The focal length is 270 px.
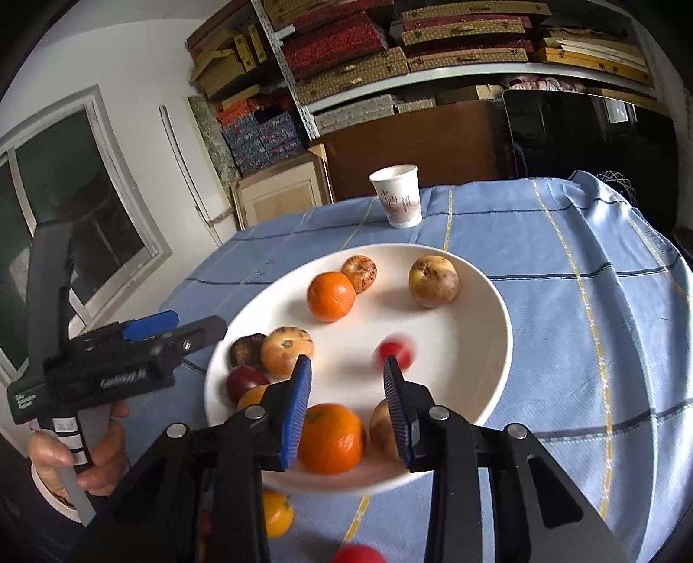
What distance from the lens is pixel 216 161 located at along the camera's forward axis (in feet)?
4.440

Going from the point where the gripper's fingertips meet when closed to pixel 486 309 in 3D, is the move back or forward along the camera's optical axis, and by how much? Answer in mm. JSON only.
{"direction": "forward", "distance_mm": 58}

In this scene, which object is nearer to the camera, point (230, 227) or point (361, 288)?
point (361, 288)

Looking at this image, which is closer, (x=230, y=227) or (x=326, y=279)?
(x=326, y=279)

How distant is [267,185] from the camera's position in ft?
4.342

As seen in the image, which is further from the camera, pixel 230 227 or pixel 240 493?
pixel 230 227

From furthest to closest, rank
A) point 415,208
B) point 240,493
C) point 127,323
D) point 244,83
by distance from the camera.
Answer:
point 244,83 → point 415,208 → point 127,323 → point 240,493

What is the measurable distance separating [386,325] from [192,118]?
170.2 cm

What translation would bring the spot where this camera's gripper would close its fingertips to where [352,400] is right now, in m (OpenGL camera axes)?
(0.002, -0.043, -0.062)

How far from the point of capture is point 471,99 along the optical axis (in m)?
0.830

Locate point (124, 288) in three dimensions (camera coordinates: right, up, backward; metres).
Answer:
(-1.133, 0.037, -0.996)

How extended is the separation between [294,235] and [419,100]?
0.974m

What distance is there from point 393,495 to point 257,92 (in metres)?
1.806

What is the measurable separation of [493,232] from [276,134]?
139.9 cm

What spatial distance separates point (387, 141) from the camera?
1039 millimetres

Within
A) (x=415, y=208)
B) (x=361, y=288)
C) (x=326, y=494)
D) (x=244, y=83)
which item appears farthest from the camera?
(x=244, y=83)

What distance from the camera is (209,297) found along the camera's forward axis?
0.429m

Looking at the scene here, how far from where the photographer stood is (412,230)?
0.379 meters

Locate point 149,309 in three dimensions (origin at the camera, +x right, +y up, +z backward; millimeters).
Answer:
(-1008, -73, -1080)

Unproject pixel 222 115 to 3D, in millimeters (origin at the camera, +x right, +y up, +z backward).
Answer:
(-792, 1133, -1265)

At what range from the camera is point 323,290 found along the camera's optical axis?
24.3cm

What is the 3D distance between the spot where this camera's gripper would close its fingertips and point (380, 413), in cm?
3.6

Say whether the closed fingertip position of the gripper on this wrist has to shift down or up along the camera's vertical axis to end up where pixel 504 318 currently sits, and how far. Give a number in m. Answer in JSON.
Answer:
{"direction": "up", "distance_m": 0.021}

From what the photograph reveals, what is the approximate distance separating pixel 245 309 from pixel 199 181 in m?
1.425

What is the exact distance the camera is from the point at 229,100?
120.8 cm

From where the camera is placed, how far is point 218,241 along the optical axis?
1459 millimetres

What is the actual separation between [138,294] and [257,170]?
0.971 metres
